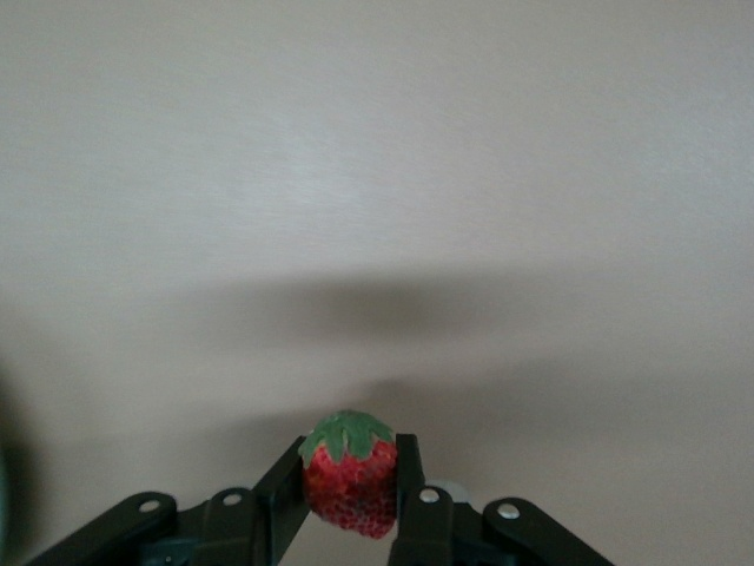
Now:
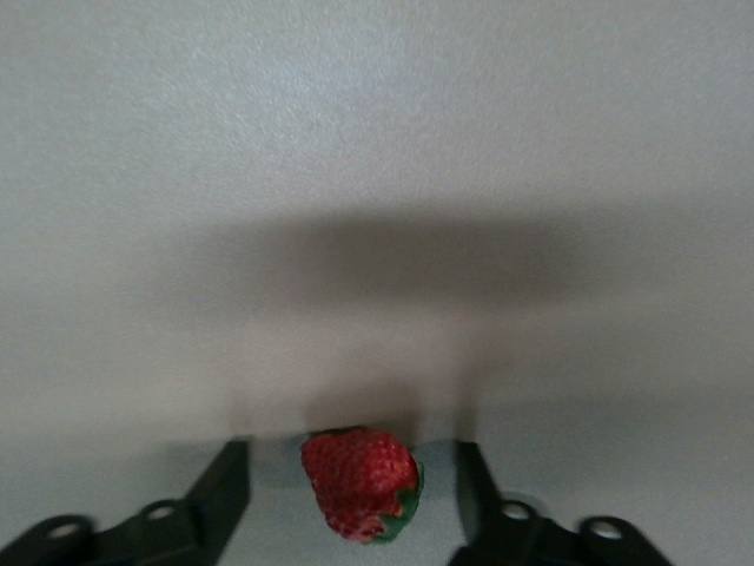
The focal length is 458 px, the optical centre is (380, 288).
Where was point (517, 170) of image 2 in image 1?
[619, 542]
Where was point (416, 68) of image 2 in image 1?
[568, 491]
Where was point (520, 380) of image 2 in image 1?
out of view
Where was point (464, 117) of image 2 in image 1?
[591, 515]
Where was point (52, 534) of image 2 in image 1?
on the gripper
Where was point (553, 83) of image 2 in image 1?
[638, 498]
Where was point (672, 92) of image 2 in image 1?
[700, 503]
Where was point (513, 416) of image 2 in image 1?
out of view
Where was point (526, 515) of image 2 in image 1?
on the gripper
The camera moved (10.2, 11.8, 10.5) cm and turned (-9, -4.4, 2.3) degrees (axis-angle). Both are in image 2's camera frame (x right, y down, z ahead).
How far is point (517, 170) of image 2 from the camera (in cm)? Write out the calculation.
Same point in image 1: (619, 542)
Lens distortion: small
Corrected for the turn = (619, 542) rotated by (9, 4.4, -2.3) degrees = (655, 453)
Disparity in y = 453 − 170 = 283 px
Pixels from centre = 453 − 288 = 165 px
Depth = (focal length × move down − pixels from centre × move ahead) ÷ disparity = (458 × 11.8 − 165 × 10.5) ÷ 283 = (5404.4 − 1732.5) ÷ 283 = 3671.9 ÷ 283 = 13.0 cm
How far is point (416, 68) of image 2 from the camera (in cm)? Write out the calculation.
Same point in image 1: (568, 491)
Lens distortion: small
Corrected for the turn = (568, 491) rotated by (9, 4.4, -2.3) degrees = (606, 407)
Disparity in y = 407 − 68 = 339 px
Pixels from centre = 407 − 288 = 119 px
Depth = (focal length × move down − pixels from centre × move ahead) ÷ disparity = (458 × 11.8 − 119 × 10.5) ÷ 339 = (5404.4 − 1249.5) ÷ 339 = 4154.9 ÷ 339 = 12.3 cm
